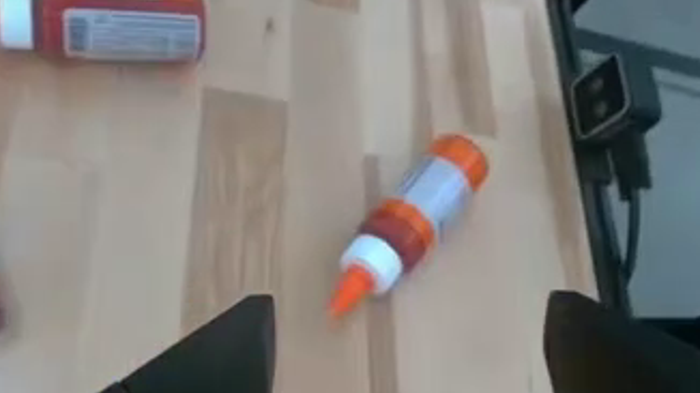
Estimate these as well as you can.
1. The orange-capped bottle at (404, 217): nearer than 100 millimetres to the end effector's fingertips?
Nope
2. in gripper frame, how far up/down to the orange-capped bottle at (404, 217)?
Down 68 millimetres
